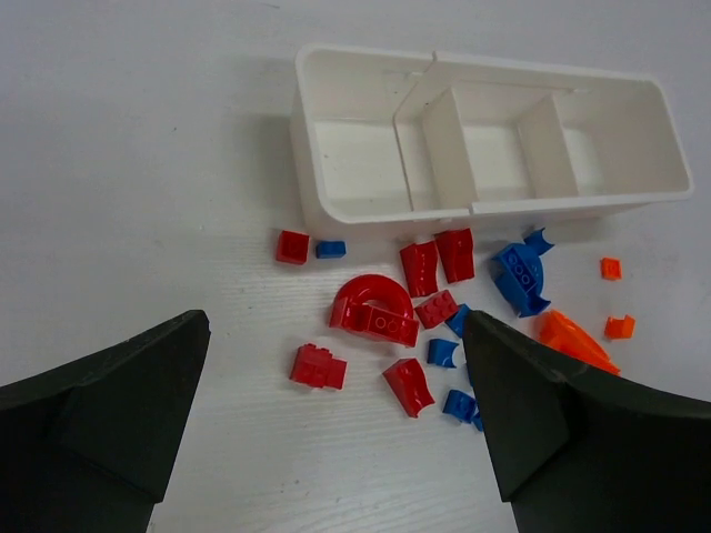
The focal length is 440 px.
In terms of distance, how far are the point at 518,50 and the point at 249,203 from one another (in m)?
0.273

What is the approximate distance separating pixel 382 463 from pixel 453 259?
0.434 ft

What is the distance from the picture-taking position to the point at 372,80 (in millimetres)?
255

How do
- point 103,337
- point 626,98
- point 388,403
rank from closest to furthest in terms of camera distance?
point 103,337
point 388,403
point 626,98

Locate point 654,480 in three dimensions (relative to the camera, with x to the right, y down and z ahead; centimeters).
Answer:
(4.0, 2.8, 5.8)

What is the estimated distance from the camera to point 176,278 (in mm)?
231

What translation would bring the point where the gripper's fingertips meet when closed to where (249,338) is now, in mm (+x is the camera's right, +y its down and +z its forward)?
(-54, 20, 89)

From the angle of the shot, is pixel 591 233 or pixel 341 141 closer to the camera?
pixel 341 141

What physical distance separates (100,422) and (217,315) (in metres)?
0.152

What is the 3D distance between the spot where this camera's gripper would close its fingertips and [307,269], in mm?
113

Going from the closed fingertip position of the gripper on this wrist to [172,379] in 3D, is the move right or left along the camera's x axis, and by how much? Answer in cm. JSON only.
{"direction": "left", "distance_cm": 4.5}

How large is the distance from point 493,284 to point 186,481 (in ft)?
0.732

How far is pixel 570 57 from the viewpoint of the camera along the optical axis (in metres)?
0.389

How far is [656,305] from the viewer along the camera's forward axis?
0.360 metres

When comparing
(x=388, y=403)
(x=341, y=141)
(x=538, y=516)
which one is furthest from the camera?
(x=341, y=141)

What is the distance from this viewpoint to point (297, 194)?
0.266 m

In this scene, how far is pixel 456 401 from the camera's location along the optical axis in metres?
0.266

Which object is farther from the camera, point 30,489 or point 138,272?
point 138,272

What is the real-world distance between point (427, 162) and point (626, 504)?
26.1 centimetres

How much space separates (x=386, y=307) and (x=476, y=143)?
0.485ft

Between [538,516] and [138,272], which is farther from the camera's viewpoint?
[138,272]

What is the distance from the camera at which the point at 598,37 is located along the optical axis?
0.411 meters

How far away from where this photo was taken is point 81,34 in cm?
24.1

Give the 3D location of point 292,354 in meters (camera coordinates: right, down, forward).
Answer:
(-0.037, 0.046, 0.245)

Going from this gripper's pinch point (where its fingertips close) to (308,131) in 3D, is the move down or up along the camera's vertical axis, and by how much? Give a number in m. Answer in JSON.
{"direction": "up", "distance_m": 0.085}

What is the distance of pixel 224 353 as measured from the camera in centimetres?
23.2

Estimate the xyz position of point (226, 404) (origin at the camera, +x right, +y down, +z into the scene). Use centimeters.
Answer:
(-6.9, 6.9, 22.7)
